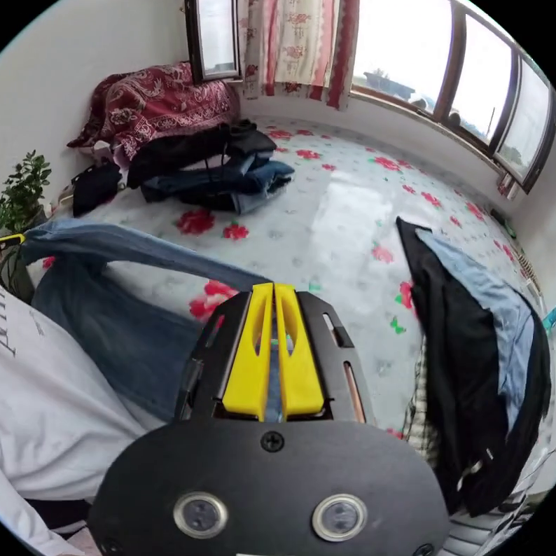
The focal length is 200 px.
distance from camera to the surface at 142,134? Give it in centimeters. Answer: 74.9 cm
Work out how far the surface at 314,284 is from the camera's viewpoint. Give it in centimeters. Answer: 45.5 cm
For the log: distance between the surface at 314,284 and the surface at 195,457? Give it in centimeters. Answer: 43.4 cm
Depth of the surface at 195,457 from the viewer? Give it in centimeters. Answer: 3.5 cm
